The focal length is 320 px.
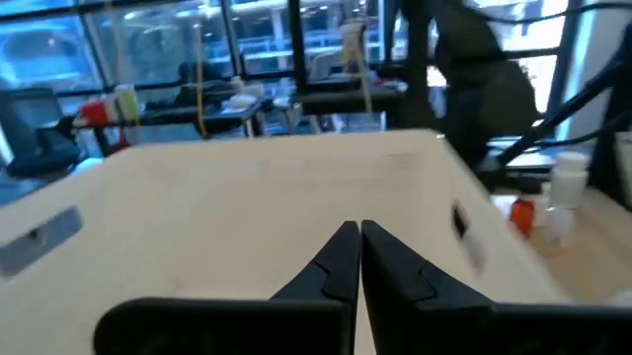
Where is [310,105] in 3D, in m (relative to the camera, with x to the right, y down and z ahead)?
(-0.028, -0.259, 1.089)

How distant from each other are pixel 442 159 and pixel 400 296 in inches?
10.74

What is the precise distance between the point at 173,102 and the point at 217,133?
545mm

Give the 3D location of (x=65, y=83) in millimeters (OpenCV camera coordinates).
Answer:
(-2777, -1072, 3463)

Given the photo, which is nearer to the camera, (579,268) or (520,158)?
(579,268)

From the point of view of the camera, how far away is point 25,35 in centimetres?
332.5

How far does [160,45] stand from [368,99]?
3.173m

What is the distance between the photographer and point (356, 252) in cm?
8.1

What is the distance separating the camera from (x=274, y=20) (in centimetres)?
326.3

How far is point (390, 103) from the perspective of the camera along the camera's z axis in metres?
1.001

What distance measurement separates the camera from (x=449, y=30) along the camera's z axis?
44.0 cm

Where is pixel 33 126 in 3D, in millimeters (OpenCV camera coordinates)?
(-2834, -537, 3131)

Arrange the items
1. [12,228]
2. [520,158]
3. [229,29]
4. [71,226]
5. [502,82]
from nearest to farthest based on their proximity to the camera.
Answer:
[12,228] → [71,226] → [502,82] → [520,158] → [229,29]

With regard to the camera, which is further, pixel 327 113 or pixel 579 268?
pixel 327 113

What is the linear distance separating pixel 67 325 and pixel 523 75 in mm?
540

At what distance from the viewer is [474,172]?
16.10 inches

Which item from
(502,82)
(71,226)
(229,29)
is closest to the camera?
(71,226)

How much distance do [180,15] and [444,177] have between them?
372.1 cm

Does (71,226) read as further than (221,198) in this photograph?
No

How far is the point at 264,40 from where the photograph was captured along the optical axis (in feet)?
10.943

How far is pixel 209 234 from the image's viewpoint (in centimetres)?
42.6

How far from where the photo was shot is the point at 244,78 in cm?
346.4

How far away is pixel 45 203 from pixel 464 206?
1.199 ft
